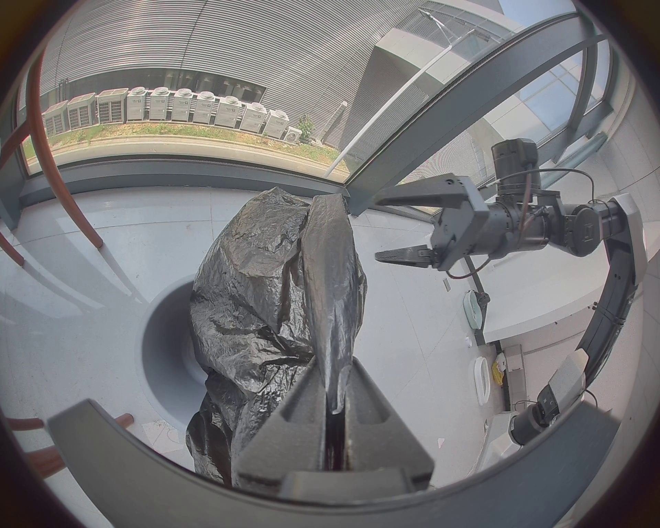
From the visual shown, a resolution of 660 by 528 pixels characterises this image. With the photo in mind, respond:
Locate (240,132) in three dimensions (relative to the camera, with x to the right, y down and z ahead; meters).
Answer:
(-0.288, -0.421, 0.451)

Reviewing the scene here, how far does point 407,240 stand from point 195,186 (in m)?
1.255

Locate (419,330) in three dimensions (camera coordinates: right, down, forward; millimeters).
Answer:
(479, 357, 875)

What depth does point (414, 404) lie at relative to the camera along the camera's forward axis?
25.24 inches

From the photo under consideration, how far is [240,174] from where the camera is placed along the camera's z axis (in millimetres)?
545

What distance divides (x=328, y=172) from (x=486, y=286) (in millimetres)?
2855

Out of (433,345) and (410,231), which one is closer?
(433,345)

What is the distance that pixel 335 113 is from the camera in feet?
1.635

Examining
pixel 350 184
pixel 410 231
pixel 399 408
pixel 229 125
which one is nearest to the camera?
pixel 229 125

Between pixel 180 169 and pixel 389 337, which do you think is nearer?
pixel 180 169

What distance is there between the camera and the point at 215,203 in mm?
499

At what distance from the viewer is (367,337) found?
647mm

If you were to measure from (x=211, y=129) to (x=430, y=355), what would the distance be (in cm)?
137.4

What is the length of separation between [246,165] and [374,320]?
78.5cm

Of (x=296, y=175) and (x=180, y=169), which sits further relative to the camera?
(x=296, y=175)

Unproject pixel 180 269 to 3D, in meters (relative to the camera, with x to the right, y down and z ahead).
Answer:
(-0.384, 0.014, 0.373)

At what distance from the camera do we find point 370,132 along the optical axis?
0.619 meters

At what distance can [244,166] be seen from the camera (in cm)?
56.5

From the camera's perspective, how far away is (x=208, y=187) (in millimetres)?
502

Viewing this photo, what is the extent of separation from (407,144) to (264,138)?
0.560 meters

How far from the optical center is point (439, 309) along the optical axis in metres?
1.135

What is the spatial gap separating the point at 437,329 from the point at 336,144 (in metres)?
1.173

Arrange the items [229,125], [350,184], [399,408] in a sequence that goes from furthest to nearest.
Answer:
1. [350,184]
2. [399,408]
3. [229,125]
